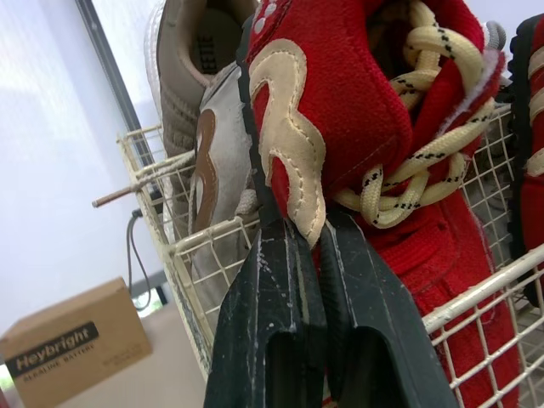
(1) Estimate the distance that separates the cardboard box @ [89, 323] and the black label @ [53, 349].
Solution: 4.3 cm
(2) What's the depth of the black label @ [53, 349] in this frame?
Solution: 36.0 cm
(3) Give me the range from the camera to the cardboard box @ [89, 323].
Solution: 37.5 cm
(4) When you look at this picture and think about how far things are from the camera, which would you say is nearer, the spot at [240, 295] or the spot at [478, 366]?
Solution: The spot at [240, 295]
